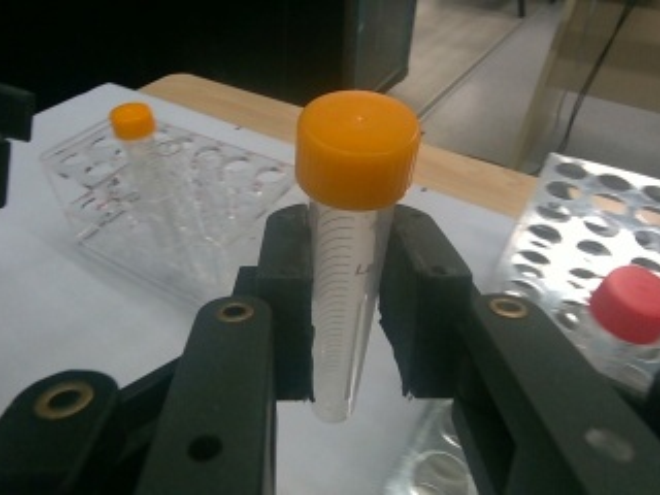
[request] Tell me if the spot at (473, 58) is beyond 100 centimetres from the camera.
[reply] yes
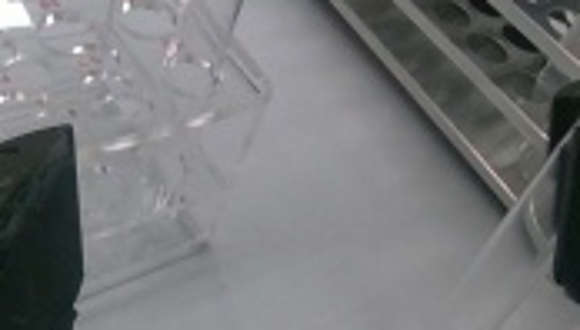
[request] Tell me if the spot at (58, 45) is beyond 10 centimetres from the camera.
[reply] yes
